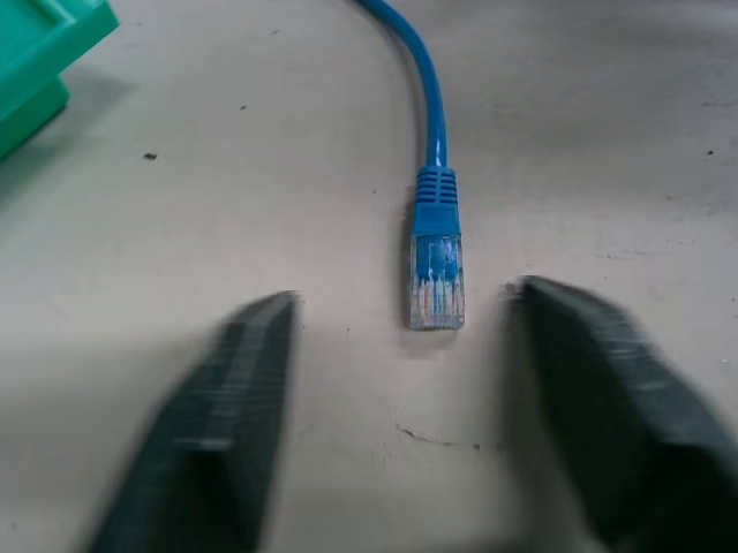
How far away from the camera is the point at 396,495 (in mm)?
85

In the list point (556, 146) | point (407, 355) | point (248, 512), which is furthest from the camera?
point (556, 146)

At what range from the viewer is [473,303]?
0.342 feet

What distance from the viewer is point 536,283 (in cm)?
10.1

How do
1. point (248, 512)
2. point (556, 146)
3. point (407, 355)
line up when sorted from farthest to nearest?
point (556, 146), point (407, 355), point (248, 512)

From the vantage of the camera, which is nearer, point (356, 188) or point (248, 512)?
point (248, 512)

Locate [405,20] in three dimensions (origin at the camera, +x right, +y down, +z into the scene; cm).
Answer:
(1.2, -8.9, 15.6)

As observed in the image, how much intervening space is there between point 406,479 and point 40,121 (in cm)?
14.5

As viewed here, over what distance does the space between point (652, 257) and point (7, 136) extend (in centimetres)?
17.5

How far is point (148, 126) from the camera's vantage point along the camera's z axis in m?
0.138

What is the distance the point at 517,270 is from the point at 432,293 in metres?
0.022

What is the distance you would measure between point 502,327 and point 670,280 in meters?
0.042

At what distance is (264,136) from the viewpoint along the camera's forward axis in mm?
134

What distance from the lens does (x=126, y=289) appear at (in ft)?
0.360

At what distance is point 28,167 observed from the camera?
0.130 metres

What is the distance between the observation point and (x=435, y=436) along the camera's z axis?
0.091 metres

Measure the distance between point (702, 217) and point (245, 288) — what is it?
11.6 centimetres

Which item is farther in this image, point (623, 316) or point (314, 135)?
point (314, 135)

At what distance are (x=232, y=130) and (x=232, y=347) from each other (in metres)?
0.081

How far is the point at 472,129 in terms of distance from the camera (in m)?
0.131

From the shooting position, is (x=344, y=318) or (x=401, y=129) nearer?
(x=344, y=318)

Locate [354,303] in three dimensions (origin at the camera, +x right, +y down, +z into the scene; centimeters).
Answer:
(-0.3, 0.6, 10.5)

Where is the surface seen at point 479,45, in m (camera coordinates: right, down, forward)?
(0.037, -0.078, 0.150)
